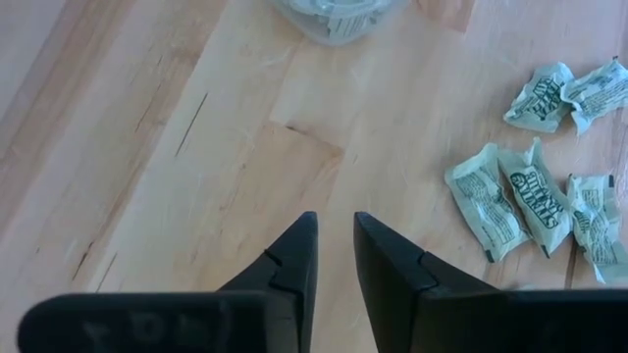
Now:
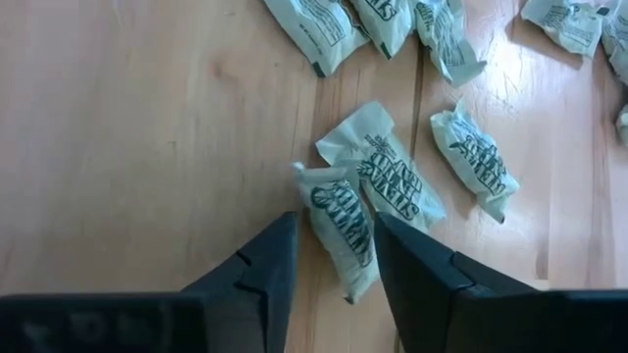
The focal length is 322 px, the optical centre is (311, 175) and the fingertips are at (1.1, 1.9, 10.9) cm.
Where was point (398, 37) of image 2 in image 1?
[557, 241]
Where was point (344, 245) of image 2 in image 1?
out of view
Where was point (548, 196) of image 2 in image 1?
out of view
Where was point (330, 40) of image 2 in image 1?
[502, 240]
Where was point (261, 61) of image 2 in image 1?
[450, 244]
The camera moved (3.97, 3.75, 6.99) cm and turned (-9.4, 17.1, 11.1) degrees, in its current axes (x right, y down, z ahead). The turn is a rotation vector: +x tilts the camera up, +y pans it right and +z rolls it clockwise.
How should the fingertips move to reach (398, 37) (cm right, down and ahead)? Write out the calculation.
In image 1: (557, 241)
Lens distortion: small
Without the rotation = (557, 241) rotated by (9.4, -17.1, -11.1) degrees = (431, 149)
Shift in y = 149 - 37 = 112 px
Pixels from centre = 149 - 175 = -26 px
Depth = (focal length · move down - pixels from centre · move ahead) / shift = (322 · 3.75 - (-26) · 6.99) / 112 = (1207.5 - (-181.74)) / 112 = 1389.24 / 112 = 12.4 cm
Right of the camera = (x - centre x) · depth / focal length = (398 - 311) · 12.4 / 322 = 3.4 cm
Down from the camera = (y - centre y) · depth / focal length = (37 - 175) · 12.4 / 322 = -5.3 cm
Offset = (right, down, depth) - fingertips = (3.4, -5.3, 12.4) - (1.1, 1.9, 10.9) = (2.3, -7.2, 1.5) cm
Between the fingers? no
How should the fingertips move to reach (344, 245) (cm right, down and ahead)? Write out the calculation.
In image 1: out of view, so can't triangulate
Depth ≈ 10.6 cm
Right of the camera = (x - centre x) · depth / focal length = (344 - 311) · 10.6 / 322 = 1.1 cm
Down from the camera = (y - centre y) · depth / focal length = (245 - 175) · 10.6 / 322 = 2.3 cm
Offset = (right, down, depth) - fingertips = (1.1, 2.3, 10.6) - (1.1, 1.9, 10.9) = (0.0, 0.4, -0.3) cm
Between the fingers? yes
